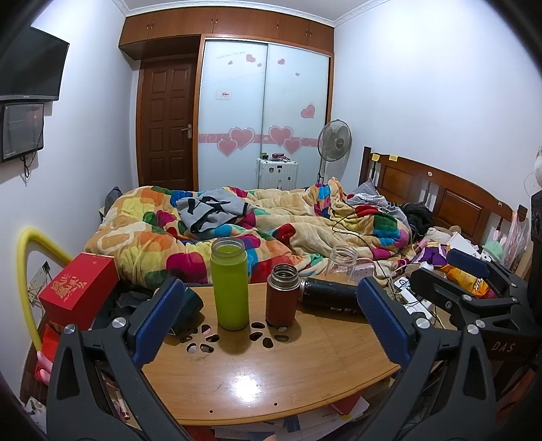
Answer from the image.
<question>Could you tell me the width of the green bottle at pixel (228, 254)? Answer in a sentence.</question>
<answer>That'd be about 5.9 centimeters.</answer>
